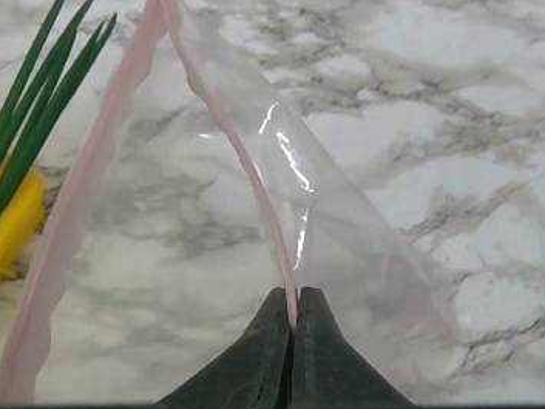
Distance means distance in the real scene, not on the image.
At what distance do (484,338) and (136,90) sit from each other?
313 millimetres

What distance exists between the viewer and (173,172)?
1.471ft

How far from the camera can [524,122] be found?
46.4 centimetres

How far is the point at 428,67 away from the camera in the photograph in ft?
1.559

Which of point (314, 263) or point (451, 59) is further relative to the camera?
point (451, 59)

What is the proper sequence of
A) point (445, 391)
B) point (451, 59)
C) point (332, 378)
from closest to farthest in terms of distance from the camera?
point (332, 378)
point (445, 391)
point (451, 59)

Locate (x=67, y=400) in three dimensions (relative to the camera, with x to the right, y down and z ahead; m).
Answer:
(-0.135, 0.129, 0.406)

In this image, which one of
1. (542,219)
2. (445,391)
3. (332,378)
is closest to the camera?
(332,378)

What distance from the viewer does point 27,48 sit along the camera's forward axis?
472 mm

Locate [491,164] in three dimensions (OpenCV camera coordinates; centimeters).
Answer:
(16.9, -3.1, 45.5)

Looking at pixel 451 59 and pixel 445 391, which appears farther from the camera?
pixel 451 59

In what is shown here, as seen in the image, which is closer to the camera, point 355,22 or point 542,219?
point 542,219

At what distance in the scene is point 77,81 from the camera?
0.370m

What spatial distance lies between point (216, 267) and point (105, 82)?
0.536 ft

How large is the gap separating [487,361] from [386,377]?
0.075 m

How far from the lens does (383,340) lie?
0.413m

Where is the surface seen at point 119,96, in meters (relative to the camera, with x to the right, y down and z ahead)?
(-0.112, -0.079, 0.459)

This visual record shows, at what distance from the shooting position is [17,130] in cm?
37.8

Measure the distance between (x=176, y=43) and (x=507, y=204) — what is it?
279 millimetres

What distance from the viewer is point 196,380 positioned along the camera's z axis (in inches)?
3.56

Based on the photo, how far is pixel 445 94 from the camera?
0.469m

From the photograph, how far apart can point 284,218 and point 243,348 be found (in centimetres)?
33.8

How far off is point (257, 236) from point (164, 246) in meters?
0.065
